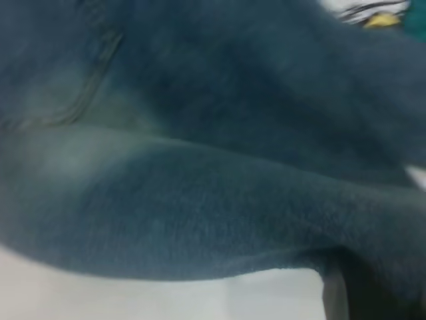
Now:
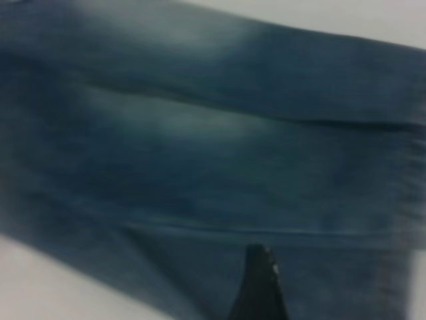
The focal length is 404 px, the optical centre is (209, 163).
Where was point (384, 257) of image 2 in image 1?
out of view
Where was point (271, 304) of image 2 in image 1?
on the gripper
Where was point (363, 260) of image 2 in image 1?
out of view
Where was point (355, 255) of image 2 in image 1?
out of view
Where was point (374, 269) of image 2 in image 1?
out of view
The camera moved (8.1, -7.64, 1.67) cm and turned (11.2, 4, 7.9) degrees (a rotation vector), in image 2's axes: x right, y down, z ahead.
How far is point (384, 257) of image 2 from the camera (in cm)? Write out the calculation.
Match in image 1: out of view, so can't triangulate
Depth ~ 24.8 cm
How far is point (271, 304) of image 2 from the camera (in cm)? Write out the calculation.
Match in image 1: it moves with the camera, so can't triangulate
Depth ~ 9.1 cm
